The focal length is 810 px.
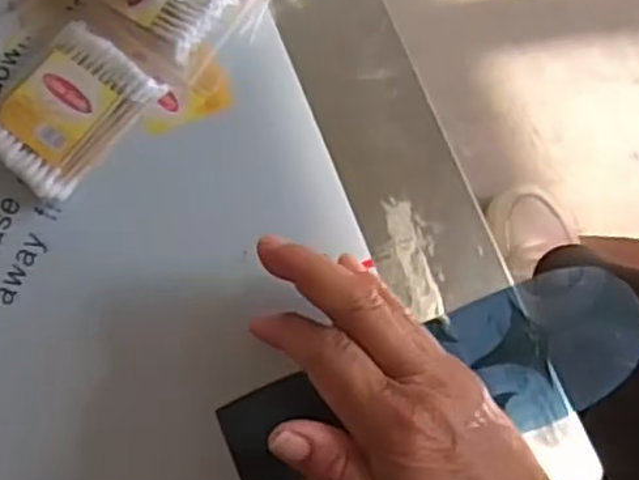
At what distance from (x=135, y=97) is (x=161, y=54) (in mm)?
25

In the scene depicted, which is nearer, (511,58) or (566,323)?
(566,323)

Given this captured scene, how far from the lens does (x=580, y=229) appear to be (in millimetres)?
851

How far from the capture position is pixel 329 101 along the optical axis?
394 mm

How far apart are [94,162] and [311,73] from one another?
11.3 centimetres

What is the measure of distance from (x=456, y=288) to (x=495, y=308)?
0.066 feet

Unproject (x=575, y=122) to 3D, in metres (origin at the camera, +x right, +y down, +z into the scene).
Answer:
(0.281, -0.130, 0.887)

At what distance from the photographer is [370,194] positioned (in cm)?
38.6

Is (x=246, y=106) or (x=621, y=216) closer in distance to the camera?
(x=246, y=106)

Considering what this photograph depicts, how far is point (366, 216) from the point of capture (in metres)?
0.38

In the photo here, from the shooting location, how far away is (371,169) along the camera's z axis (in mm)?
389

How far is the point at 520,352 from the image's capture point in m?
0.38

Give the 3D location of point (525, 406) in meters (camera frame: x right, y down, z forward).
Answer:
(0.092, 0.073, 0.371)

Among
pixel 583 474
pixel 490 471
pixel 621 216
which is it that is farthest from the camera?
pixel 621 216

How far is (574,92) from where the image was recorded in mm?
892

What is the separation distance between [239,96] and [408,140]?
8.5cm

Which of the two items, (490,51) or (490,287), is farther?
(490,51)

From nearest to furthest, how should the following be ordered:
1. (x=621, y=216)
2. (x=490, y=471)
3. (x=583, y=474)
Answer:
(x=490, y=471) < (x=583, y=474) < (x=621, y=216)

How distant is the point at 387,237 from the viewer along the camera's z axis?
1.256 ft

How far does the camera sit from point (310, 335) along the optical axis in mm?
319

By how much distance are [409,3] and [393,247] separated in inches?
22.30

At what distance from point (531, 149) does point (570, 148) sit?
0.162ft

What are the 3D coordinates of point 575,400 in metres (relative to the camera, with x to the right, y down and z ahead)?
(0.114, 0.071, 0.372)
